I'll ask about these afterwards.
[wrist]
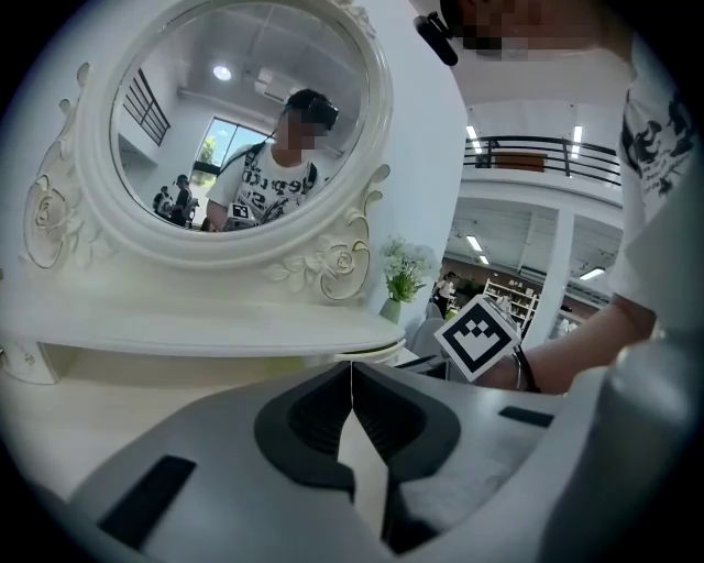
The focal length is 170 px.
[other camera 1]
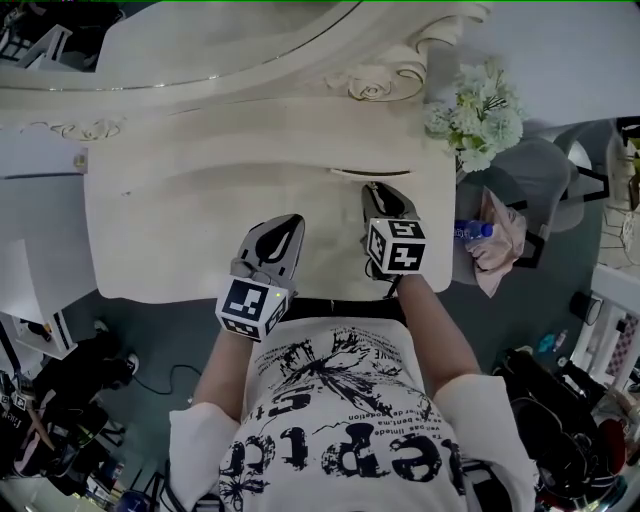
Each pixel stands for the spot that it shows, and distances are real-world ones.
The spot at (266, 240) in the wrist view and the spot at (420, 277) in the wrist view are 0.31 m apart.
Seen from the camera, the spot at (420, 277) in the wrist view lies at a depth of 0.35 m.
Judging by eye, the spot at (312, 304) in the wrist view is 0.32 m from the camera.
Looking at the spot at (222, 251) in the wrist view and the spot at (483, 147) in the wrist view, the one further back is the spot at (483, 147) in the wrist view.
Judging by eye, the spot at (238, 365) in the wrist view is 0.21 m from the camera.
